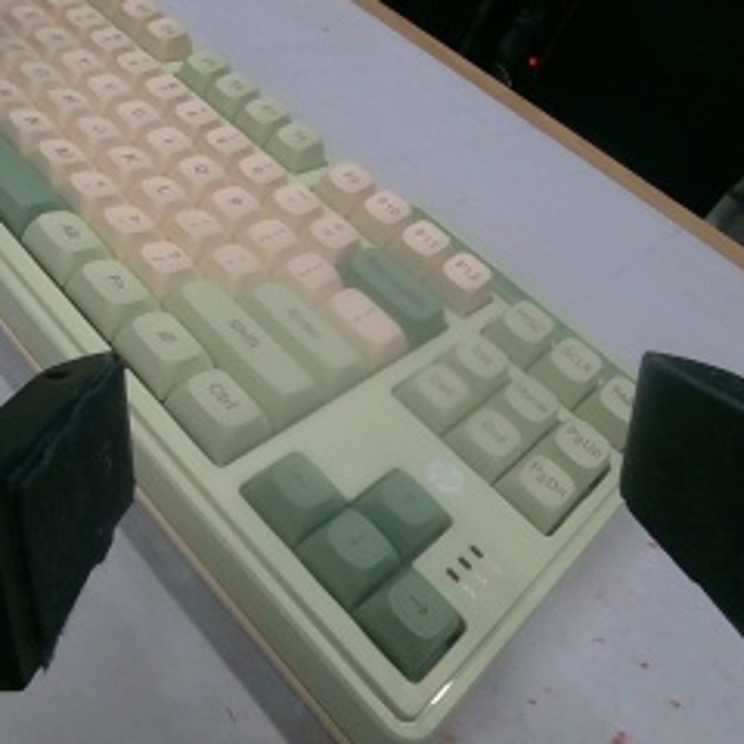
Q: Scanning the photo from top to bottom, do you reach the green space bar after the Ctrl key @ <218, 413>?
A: no
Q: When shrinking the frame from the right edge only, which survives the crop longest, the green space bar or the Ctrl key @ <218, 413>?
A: the green space bar
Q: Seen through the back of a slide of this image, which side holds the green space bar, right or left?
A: right
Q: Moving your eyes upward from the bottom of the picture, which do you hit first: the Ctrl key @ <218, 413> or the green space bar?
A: the Ctrl key
